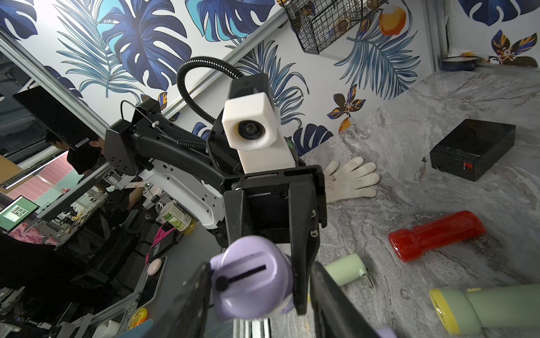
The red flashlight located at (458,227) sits 36.3 centimetres from the gripper's fingertips.
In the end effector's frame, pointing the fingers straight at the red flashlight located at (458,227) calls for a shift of 30.2 centimetres right and 12.1 centimetres down.
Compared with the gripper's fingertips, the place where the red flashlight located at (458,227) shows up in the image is higher.
